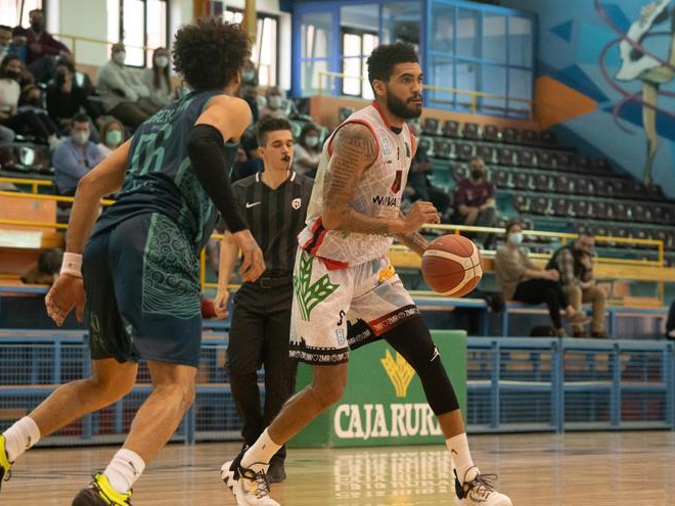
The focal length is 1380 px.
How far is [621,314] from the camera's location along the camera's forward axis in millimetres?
19180

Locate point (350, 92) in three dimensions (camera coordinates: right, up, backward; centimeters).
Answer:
(30, 375, -3228)

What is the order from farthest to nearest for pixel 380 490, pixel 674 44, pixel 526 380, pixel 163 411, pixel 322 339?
pixel 674 44 → pixel 526 380 → pixel 380 490 → pixel 322 339 → pixel 163 411

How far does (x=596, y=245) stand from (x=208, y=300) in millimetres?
14689

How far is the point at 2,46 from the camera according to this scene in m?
19.1

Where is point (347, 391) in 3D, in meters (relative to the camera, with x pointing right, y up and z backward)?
(0.08, -1.20, -12.00)

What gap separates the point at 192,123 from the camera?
200 inches

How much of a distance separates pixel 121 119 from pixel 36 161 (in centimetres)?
192

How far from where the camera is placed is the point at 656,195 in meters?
31.3

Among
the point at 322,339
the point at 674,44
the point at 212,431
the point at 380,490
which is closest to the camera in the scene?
the point at 322,339

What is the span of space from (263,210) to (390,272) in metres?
2.08

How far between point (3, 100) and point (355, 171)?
13.3 metres

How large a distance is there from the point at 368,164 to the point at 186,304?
149cm

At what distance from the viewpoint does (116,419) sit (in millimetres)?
11794

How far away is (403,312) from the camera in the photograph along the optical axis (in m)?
6.34

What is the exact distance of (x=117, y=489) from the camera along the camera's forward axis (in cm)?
471

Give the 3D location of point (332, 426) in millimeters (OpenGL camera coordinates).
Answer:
(-39, -1489, -11828)

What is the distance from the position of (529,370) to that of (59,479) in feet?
24.5

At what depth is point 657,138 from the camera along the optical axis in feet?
103

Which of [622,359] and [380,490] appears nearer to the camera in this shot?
[380,490]

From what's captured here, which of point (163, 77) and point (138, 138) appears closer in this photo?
point (138, 138)

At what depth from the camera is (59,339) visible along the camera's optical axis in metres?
11.4

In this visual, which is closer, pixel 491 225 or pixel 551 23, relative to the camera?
pixel 491 225
